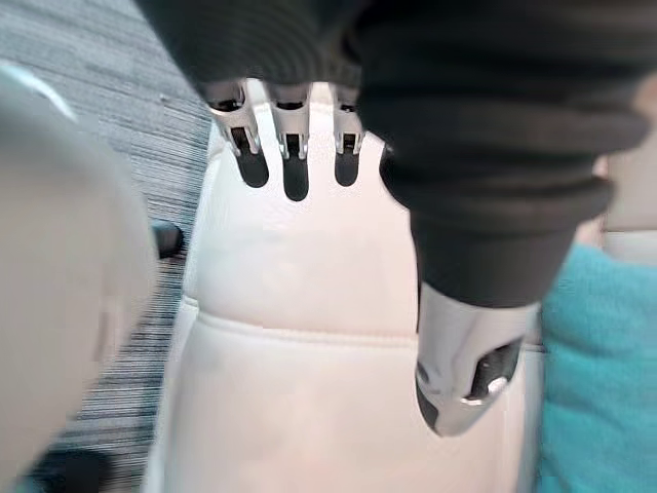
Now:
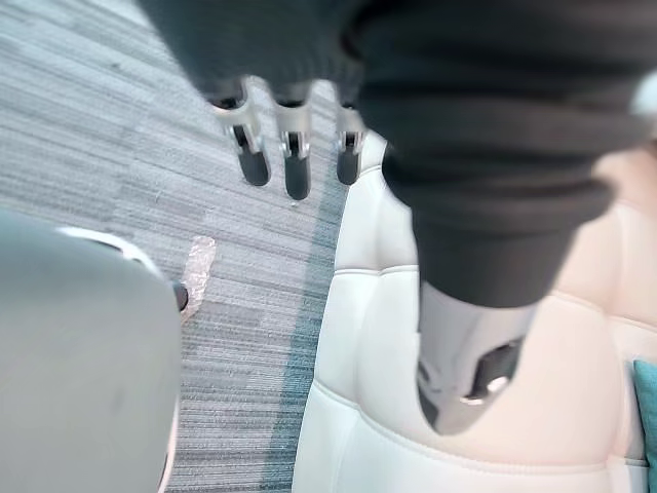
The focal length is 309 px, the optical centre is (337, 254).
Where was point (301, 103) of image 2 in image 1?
on the gripper
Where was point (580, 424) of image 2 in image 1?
hidden
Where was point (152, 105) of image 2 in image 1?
out of view
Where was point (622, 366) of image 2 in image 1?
hidden
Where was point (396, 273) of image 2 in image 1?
hidden
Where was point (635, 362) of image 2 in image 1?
hidden
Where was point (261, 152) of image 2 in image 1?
on the gripper
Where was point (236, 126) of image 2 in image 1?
on the gripper
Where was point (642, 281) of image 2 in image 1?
hidden
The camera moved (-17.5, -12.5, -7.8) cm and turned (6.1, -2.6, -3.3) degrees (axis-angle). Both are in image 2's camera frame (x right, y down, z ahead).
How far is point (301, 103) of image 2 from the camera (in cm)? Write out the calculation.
Match in image 1: it moves with the camera, so can't triangulate
Estimated depth ≈ 12.6 cm
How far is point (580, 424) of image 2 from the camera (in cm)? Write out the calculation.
Match in image 1: hidden, so can't triangulate
Estimated depth ≈ 35.9 cm
